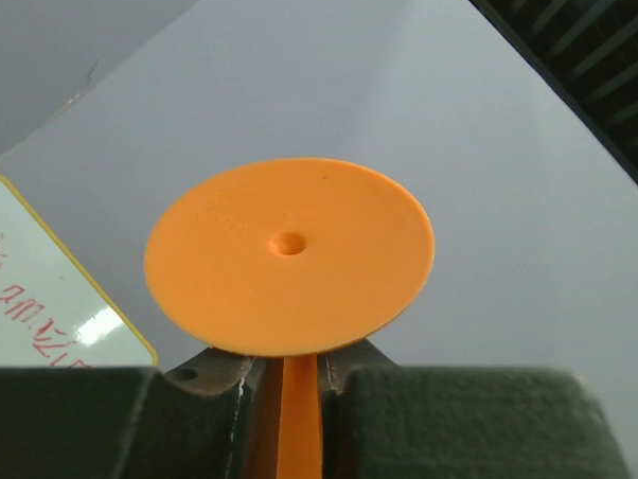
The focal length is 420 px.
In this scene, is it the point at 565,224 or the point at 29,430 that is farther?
the point at 565,224

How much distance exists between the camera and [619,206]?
1.949 ft

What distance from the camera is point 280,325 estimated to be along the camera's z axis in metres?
0.093

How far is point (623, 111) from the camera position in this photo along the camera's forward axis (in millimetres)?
2048

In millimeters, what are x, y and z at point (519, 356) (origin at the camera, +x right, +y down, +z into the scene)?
(294, 172, 602)

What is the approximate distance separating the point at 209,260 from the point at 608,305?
667 mm

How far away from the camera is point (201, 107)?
667 millimetres

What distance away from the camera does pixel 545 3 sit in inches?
79.17

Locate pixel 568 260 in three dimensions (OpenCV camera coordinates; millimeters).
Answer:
(364, 30, 600)

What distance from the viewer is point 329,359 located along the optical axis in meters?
0.091

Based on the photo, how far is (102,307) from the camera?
555 millimetres

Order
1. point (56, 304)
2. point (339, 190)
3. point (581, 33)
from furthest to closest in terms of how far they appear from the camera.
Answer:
point (581, 33)
point (56, 304)
point (339, 190)

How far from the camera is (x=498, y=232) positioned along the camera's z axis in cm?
60.9

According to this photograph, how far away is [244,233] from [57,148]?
2.380 feet

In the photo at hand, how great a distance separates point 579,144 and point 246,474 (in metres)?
0.678

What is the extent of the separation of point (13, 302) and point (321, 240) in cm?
55.4

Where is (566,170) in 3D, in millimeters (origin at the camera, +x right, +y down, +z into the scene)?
(362, -101, 602)

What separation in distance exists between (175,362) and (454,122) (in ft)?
1.861

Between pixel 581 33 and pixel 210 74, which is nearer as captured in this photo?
pixel 210 74

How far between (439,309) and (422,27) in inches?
16.98

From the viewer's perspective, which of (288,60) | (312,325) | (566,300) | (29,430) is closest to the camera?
(29,430)

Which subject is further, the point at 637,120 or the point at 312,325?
the point at 637,120

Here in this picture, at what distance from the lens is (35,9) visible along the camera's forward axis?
0.530 meters
